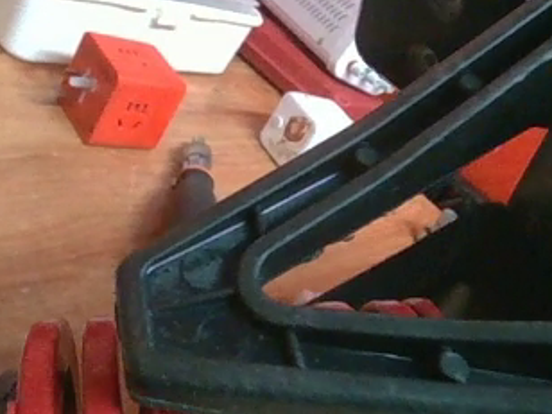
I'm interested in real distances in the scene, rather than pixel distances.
spatial distance point (20, 187) to point (509, 287) ... 0.339 meters
spatial distance point (373, 85) to point (155, 190) ... 0.359 meters
spatial distance point (95, 309) to point (255, 325) ... 0.307 meters
closest to lens, point (155, 190) or point (20, 187) ... point (20, 187)
measured depth of point (95, 309) ... 0.361 meters
